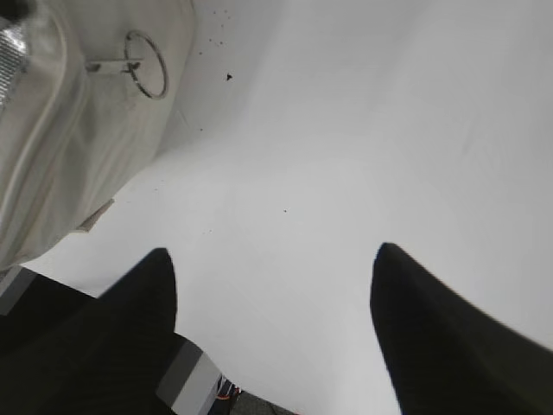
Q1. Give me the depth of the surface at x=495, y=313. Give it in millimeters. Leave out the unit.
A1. 277

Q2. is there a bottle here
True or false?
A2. False

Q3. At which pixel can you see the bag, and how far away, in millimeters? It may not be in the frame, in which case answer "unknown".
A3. x=95, y=130, 170 millimetres

